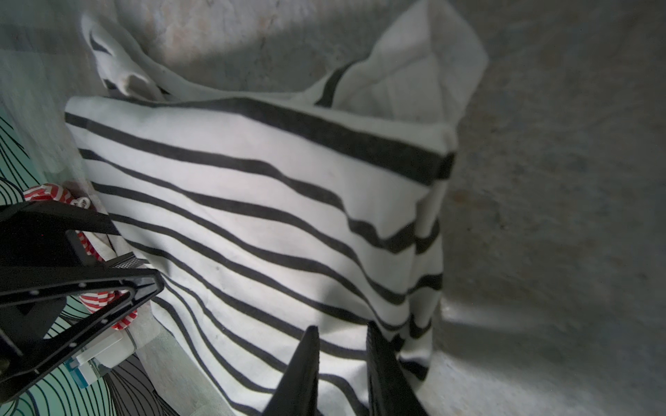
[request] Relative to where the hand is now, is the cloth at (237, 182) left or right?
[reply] Left.
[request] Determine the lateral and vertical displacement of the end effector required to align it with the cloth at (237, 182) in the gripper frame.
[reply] 36 millimetres left, then 56 millimetres up.
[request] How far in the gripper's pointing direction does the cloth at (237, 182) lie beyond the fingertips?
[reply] 17 millimetres.
